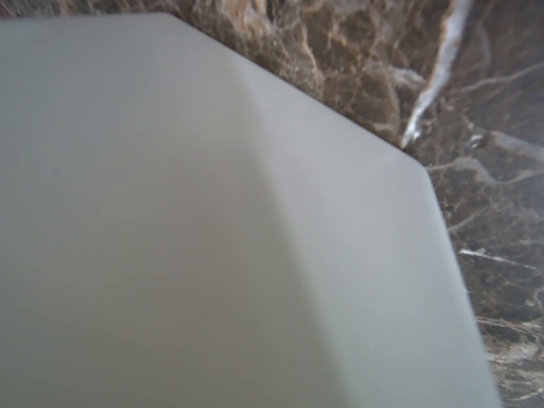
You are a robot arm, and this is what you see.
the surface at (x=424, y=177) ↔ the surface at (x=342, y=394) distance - 7.5cm
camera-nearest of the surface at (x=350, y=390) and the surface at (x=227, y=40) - the surface at (x=350, y=390)
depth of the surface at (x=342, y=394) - 4.9cm
